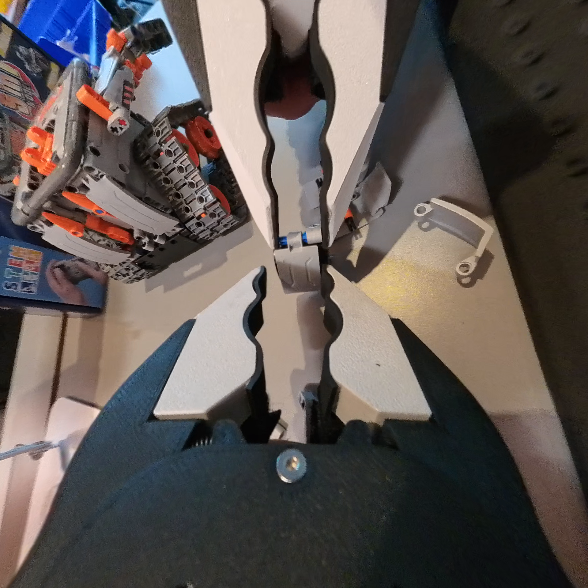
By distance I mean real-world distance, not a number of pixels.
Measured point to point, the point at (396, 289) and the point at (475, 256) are 4.4 cm apart.
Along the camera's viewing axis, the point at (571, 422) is 10.2 cm out.
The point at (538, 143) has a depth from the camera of 11.5 cm.
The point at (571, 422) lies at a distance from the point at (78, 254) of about 31.9 cm.
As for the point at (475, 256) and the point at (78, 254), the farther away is the point at (78, 254).
